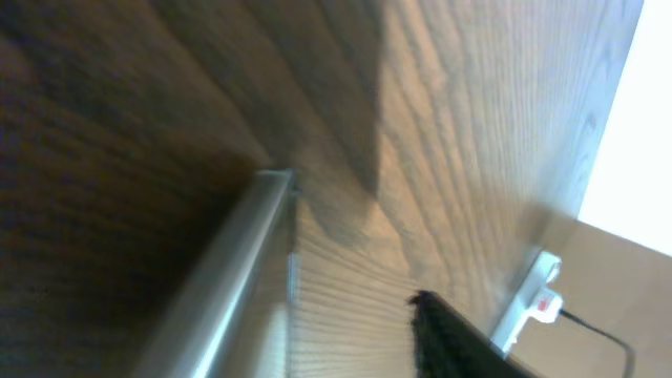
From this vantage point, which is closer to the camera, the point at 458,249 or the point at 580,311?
the point at 458,249

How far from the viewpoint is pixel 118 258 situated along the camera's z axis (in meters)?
0.063

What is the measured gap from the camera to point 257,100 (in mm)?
71

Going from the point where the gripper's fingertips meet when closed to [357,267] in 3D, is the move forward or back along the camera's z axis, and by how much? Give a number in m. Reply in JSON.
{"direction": "forward", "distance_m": 0.036}

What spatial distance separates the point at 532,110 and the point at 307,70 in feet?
0.636

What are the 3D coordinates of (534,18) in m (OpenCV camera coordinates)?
(0.092, -0.080, 0.158)

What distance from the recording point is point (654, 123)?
506 millimetres

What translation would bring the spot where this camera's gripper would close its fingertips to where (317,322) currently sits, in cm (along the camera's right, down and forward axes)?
(-0.7, 1.6, 3.2)

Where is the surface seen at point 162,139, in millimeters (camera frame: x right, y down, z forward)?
(-31, -9, 60)

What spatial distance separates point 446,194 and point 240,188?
0.118 metres

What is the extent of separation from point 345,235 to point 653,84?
55.7 centimetres

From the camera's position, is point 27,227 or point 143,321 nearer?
point 27,227

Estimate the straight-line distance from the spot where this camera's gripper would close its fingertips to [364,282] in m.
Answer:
0.048

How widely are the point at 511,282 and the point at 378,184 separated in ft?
1.505

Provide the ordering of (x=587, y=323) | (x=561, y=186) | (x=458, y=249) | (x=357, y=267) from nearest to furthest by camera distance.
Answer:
(x=357, y=267) < (x=458, y=249) < (x=561, y=186) < (x=587, y=323)

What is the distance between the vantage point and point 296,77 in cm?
7.5

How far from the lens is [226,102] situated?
0.066 meters

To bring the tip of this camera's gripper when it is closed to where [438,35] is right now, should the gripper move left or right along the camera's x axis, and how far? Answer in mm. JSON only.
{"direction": "right", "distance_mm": 33}

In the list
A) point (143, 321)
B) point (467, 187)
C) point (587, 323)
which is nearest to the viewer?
point (143, 321)

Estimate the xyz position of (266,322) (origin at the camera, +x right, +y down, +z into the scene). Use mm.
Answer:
(-21, 39, 98)

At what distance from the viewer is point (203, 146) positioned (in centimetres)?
6.6

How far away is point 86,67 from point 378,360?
0.648 feet

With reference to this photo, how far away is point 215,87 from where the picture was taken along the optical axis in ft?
0.207

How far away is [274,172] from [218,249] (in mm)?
26

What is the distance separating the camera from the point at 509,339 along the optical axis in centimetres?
55.3

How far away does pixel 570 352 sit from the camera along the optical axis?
0.833 meters
